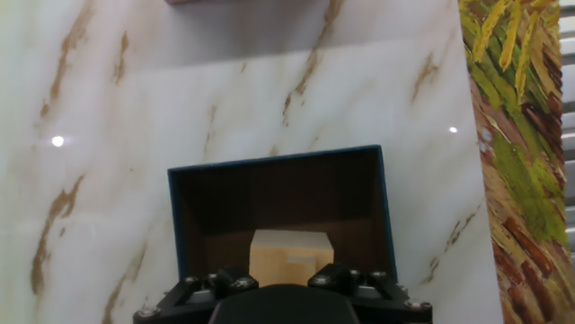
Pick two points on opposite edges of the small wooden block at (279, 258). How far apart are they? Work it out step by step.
Actual size ~ 5.7 cm
Edge pixels: (250, 258), (332, 258)
Size in pixels = 332 - 250 = 82 px
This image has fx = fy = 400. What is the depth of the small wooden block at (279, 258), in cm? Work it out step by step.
Distance = focal length * actual size / size in pixels = 400 * 5.7 / 82 = 27.8 cm
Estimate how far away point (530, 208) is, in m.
0.34
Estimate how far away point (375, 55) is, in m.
0.34
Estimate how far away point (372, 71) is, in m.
0.34
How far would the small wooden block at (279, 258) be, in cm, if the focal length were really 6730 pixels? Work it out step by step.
Distance = focal length * actual size / size in pixels = 6730 * 5.7 / 82 = 467.8 cm
